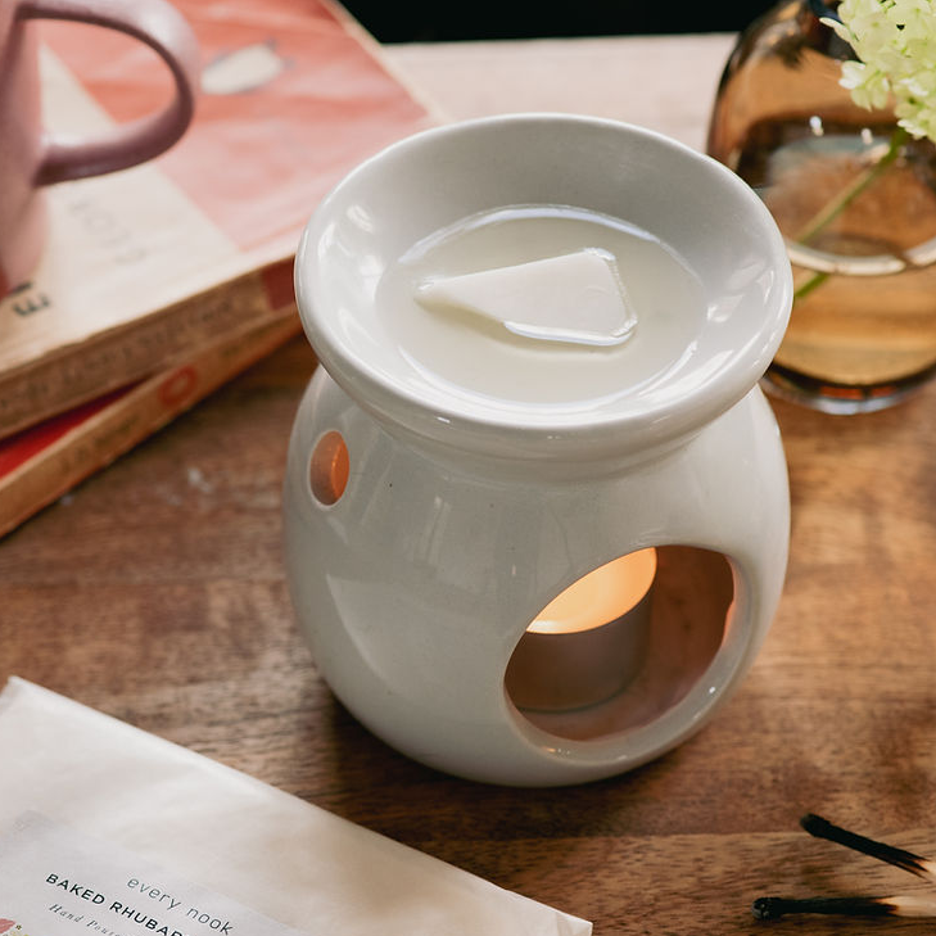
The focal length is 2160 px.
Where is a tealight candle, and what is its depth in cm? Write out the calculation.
Pixel: (586, 638)
Opposite edges: (524, 709), (656, 555)
Span in pixels = √((656 − 524)² + (709 − 555)²) = 203 px
Real span ≈ 4.5 cm
Distance from the camera = focal length × real span / span in pixels = 2160 × 4.5 / 203 = 47.9 cm
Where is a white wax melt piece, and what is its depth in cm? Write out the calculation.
Pixel: (543, 297)
Opposite edges: (417, 289), (628, 304)
Span in pixels = √((628 − 417)² + (304 − 289)²) = 212 px
Real span ≈ 4.2 cm
Distance from the camera = focal length × real span / span in pixels = 2160 × 4.2 / 212 = 42.8 cm
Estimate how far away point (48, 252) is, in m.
0.551
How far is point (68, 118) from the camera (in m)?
0.585
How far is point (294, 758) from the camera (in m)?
0.477
